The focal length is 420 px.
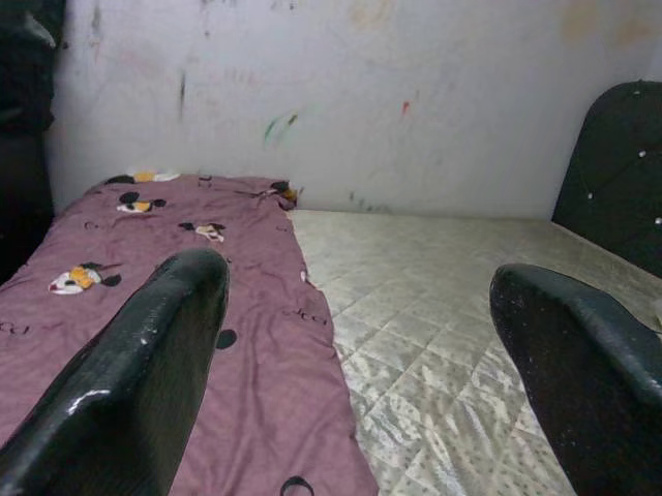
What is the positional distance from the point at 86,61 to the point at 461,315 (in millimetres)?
1203

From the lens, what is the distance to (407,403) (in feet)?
2.156

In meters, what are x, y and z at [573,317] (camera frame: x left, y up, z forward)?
(-0.041, -0.012, 0.072)

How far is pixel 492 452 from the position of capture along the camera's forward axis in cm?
58.9

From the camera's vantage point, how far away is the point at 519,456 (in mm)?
588

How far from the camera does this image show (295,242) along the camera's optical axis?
114.2 cm

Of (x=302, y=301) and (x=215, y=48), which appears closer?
(x=302, y=301)

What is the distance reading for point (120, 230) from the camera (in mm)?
1017

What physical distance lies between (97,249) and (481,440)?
0.853m

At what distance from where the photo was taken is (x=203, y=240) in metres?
1.036

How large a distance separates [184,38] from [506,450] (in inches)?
49.74

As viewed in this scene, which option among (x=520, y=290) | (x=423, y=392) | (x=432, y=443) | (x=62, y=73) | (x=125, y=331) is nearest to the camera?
(x=125, y=331)

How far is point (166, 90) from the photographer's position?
1.235 metres

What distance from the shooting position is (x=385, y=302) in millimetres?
935

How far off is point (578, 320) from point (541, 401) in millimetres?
22

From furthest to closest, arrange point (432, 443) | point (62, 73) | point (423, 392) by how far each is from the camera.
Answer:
point (62, 73)
point (423, 392)
point (432, 443)

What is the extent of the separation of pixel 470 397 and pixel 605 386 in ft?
2.251

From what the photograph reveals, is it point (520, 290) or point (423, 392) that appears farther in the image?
point (423, 392)

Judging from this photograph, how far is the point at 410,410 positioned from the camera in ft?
2.113

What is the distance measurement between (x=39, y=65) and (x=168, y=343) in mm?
1232

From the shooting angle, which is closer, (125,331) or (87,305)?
(125,331)

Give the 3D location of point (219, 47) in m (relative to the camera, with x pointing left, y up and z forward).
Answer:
(0.339, 0.580, 1.224)

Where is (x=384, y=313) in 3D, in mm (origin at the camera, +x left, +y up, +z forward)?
(-103, -145, 893)
